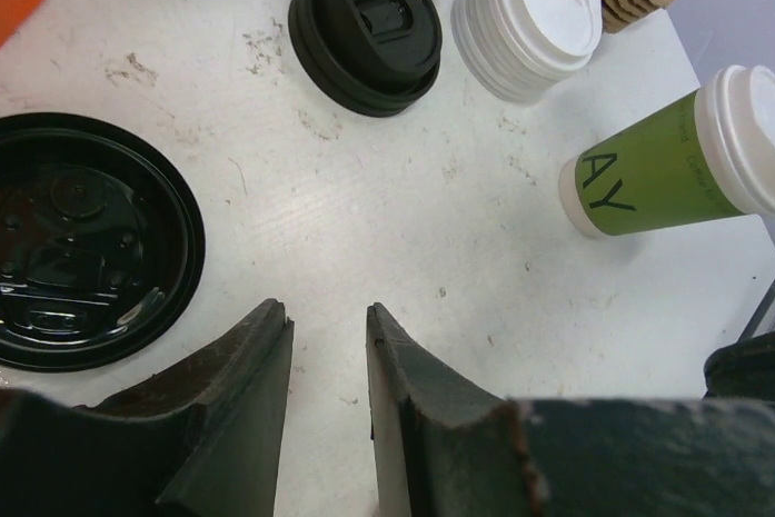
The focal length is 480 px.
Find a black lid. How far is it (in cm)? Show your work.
Location: (50, 245)
Edges: (47, 113), (47, 370)
Span in pixels = 370 − 113 = 257 px
Actual span ≈ 8.8 cm
Depth = focal length × actual span ÷ span in pixels = 480 × 8.8 ÷ 257 = 16.4 cm
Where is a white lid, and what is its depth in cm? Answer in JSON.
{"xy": [564, 10], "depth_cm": 29.9}
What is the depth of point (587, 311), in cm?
33.3
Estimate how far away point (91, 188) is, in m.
0.180
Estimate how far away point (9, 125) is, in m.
0.160
